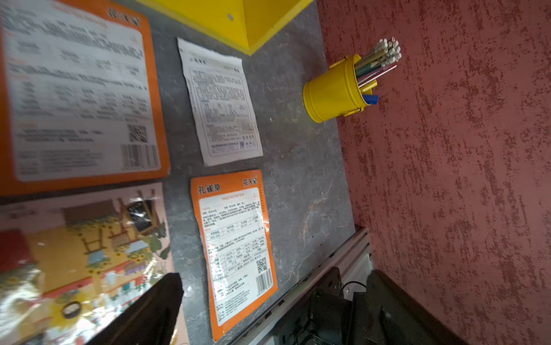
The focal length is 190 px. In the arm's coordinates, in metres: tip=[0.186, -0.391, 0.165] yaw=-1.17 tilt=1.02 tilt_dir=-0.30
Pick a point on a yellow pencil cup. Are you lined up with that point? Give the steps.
Yellow pencil cup: pixel (331, 95)
Going straight down, the gripper lands at: (165, 250)
Offset right in the picture: about 0.254 m
Offset up in the picture: about 0.257 m
Picture right, in the arm's axes = (cos(yaw), sin(yaw)) = (cos(-1.17), sin(-1.17)) = (0.390, -0.921)
Picture up, in the arm's axes = (-sin(yaw), cos(yaw)) = (0.921, 0.390)
Move = offset right * picture right + offset up * picture up = 0.254 * (0.390, -0.921) + 0.257 * (0.921, 0.390) = (0.336, -0.134) m
Goal = tip + move = (0.186, -0.391) + (0.336, -0.134) = (0.522, -0.525) m
Length of the move = sqrt(0.336^2 + (-0.134)^2) = 0.362 m
Lined up (within 0.02 m)? 0.362 >= 0.02, so no
